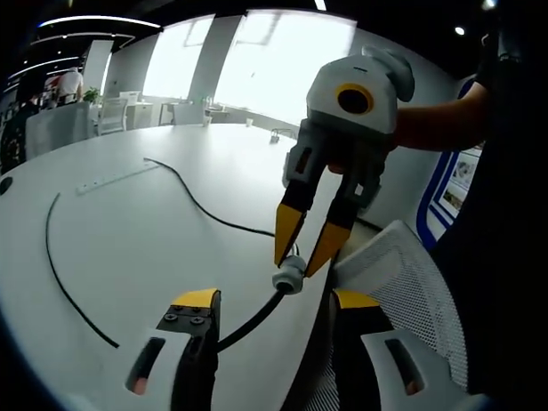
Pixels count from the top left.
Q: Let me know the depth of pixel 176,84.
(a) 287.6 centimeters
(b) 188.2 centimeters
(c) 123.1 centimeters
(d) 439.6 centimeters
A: a
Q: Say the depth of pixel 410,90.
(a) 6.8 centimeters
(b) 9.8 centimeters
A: b
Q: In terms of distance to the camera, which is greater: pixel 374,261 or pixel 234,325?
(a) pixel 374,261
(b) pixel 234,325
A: a
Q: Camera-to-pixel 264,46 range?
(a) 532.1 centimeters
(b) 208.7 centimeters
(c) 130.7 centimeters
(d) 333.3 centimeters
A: b
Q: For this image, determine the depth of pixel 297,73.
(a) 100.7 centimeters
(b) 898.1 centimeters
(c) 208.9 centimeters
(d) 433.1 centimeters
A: c
